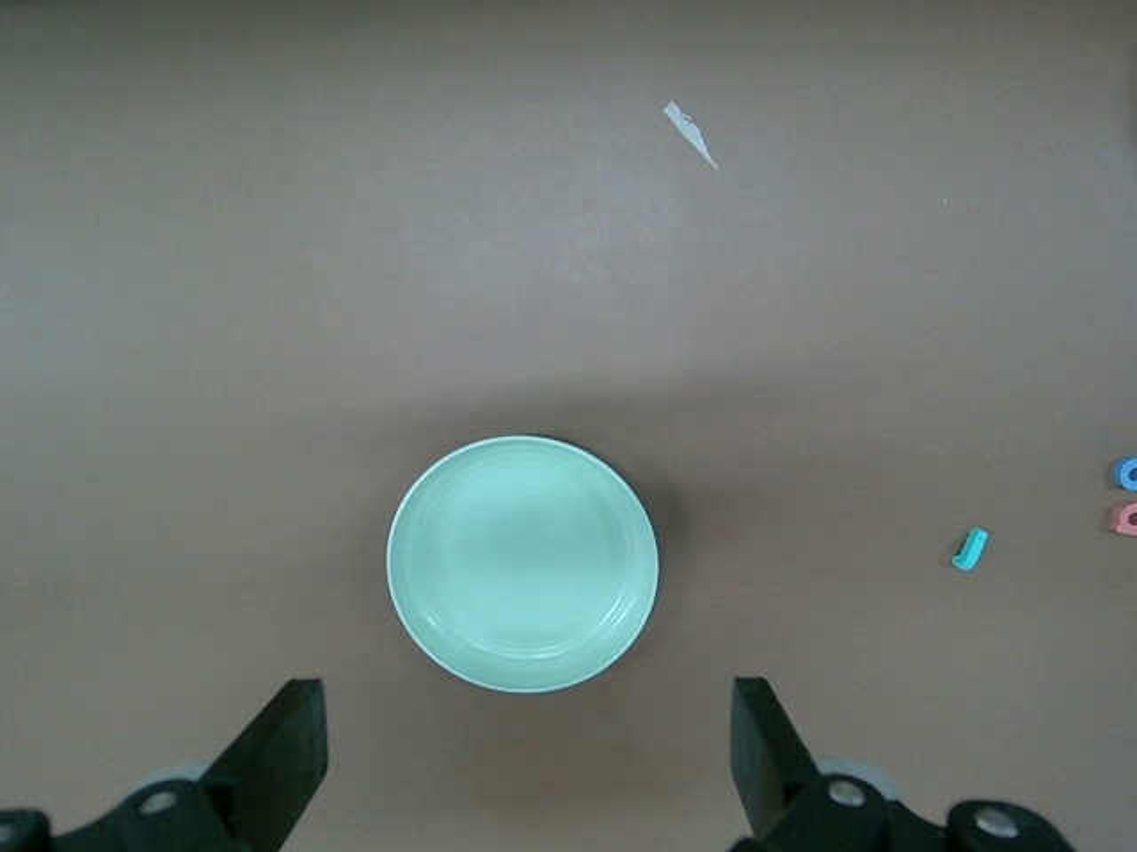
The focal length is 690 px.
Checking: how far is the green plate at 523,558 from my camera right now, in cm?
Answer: approximately 52 centimeters
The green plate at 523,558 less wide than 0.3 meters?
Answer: yes
